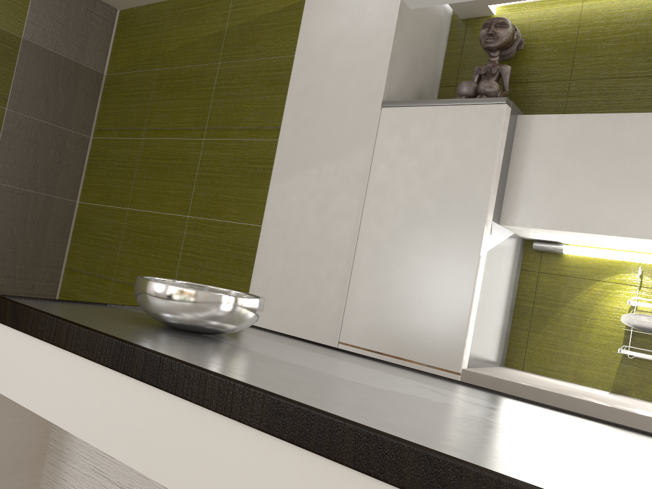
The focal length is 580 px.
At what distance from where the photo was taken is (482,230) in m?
2.10

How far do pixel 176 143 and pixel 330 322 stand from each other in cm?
143

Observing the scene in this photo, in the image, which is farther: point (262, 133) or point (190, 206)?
point (190, 206)

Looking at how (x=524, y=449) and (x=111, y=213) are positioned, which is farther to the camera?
(x=111, y=213)

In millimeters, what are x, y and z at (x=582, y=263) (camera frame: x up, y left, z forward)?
(-77, -1025, 2326)

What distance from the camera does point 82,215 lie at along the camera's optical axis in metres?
3.60

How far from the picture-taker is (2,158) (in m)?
3.25

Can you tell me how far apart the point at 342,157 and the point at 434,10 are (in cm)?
86

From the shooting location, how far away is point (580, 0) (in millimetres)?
2496

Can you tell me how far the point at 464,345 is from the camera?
207cm

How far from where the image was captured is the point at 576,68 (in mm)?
2461

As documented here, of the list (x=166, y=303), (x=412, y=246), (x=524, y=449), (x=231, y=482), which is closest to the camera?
(x=524, y=449)

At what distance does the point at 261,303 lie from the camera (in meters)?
1.39

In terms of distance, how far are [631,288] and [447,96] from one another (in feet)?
3.94

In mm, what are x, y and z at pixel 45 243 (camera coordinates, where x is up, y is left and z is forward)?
(6, 1689, 3508)

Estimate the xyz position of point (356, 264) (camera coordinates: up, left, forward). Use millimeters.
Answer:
(-82, -125, 2388)

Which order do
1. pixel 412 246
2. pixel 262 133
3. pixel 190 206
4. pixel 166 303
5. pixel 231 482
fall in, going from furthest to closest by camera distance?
1. pixel 190 206
2. pixel 262 133
3. pixel 412 246
4. pixel 166 303
5. pixel 231 482

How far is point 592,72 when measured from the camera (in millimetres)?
2419

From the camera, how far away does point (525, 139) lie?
220 cm

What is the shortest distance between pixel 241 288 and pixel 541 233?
1343 millimetres

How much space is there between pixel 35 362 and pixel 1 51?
8.71ft

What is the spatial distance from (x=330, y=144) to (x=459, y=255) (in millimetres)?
797

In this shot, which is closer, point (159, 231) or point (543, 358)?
point (543, 358)
